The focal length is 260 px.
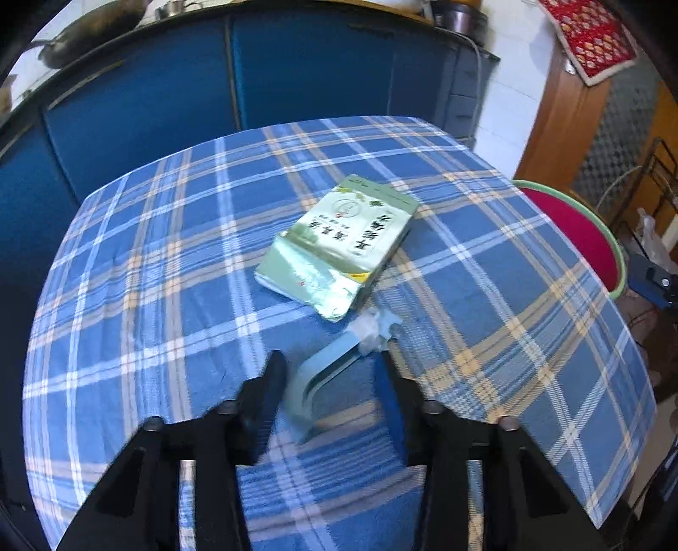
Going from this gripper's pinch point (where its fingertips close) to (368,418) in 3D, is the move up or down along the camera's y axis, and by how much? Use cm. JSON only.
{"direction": "down", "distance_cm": 2.6}

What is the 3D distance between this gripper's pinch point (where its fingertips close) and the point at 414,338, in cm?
4.6

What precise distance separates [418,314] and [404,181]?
0.468 ft

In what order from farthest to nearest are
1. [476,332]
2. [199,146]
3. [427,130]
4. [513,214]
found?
1. [427,130]
2. [199,146]
3. [513,214]
4. [476,332]

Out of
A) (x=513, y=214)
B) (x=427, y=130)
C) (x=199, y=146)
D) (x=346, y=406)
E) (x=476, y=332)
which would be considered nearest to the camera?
(x=346, y=406)

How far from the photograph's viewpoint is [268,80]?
409 millimetres

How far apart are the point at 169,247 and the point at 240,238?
0.206ft

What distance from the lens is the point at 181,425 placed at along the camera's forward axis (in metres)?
0.07

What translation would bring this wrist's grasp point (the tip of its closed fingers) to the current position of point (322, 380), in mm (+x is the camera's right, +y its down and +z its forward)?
(-5, 10, -8)

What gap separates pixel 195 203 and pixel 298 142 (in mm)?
147

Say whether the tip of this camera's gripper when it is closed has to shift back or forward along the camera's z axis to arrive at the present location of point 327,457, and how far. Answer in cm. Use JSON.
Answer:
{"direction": "back", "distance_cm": 3.0}

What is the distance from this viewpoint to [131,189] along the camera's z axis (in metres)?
0.24

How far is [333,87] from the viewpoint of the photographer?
51.0 cm

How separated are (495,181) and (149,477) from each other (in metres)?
0.36

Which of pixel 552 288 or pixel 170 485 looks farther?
pixel 552 288

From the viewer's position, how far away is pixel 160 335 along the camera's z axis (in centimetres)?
13.4

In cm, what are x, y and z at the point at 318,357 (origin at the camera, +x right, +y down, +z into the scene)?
(-0.7, 3.3, 12.4)

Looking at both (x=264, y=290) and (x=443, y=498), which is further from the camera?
(x=264, y=290)

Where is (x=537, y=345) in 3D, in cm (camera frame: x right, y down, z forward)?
(13.2, 3.6, 12.8)

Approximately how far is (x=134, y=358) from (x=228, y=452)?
0.368 feet

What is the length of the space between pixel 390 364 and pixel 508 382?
0.258 ft

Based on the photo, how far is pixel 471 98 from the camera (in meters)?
0.84

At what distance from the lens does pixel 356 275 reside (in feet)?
0.42

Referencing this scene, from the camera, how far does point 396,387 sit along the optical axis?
0.09m

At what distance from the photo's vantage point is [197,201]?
0.688ft

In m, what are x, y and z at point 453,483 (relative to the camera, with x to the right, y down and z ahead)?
(0.029, 0.047, 0.045)

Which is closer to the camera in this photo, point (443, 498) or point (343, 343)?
point (443, 498)
